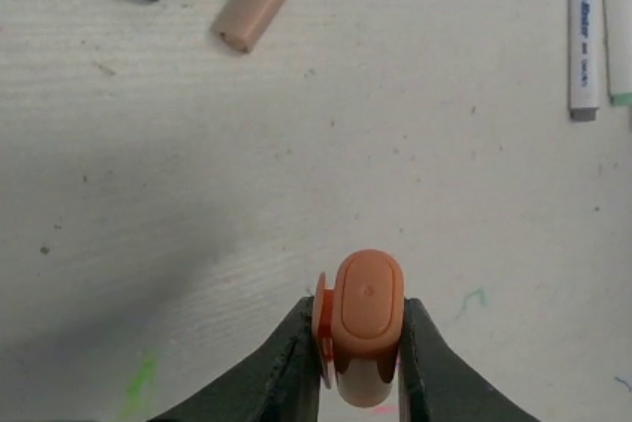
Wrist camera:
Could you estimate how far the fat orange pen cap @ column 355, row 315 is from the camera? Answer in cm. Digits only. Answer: 11.8
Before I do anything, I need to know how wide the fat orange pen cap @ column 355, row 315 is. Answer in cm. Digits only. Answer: 1.8
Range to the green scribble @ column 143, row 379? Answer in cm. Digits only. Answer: 16.9
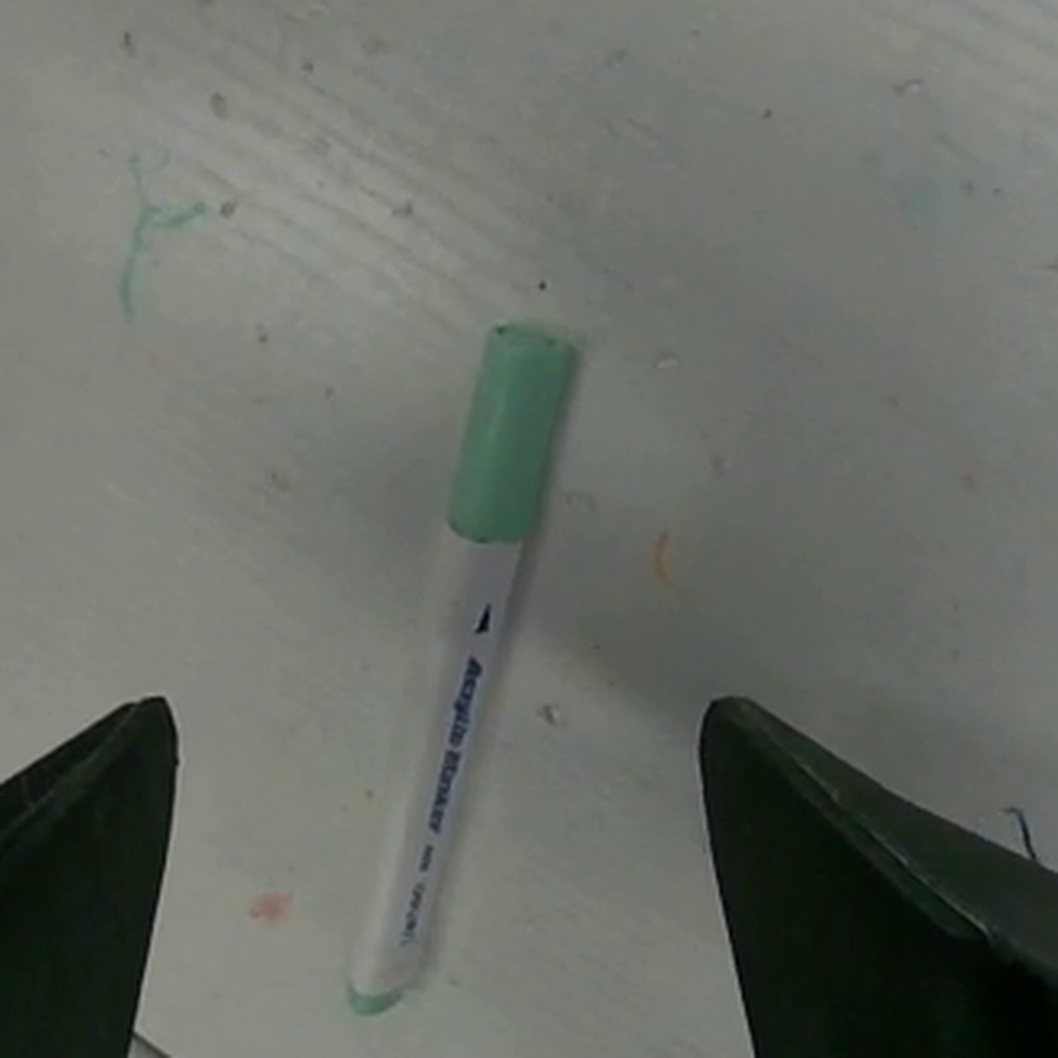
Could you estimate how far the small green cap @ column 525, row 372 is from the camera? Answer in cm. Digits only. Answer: 18.1
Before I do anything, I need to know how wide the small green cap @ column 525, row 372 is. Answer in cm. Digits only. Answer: 1.3
